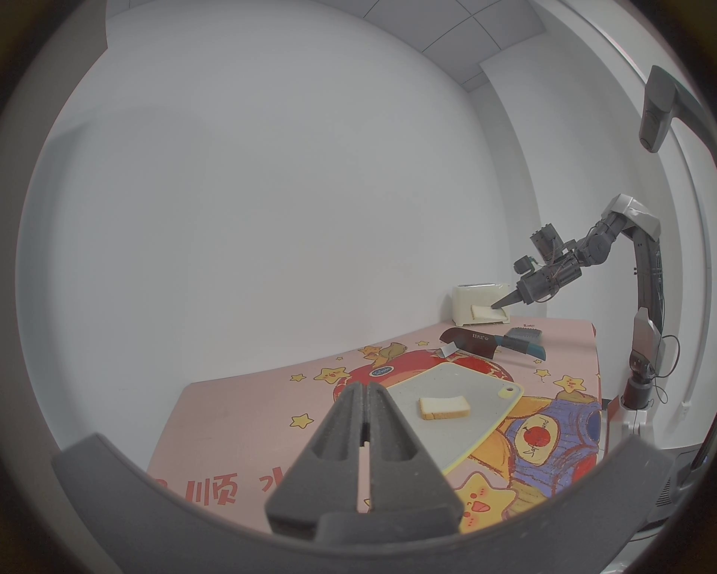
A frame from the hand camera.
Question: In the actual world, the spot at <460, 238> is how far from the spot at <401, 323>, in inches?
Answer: I get 22.8 in.

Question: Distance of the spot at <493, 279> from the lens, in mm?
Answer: 1138 mm from the camera.

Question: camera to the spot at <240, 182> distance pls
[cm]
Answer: 42.4 cm or so.

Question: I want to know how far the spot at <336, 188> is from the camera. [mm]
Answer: 569 mm or so.

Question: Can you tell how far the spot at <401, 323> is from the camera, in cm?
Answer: Depth: 69.4 cm.

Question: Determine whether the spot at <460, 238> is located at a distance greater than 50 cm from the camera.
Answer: Yep

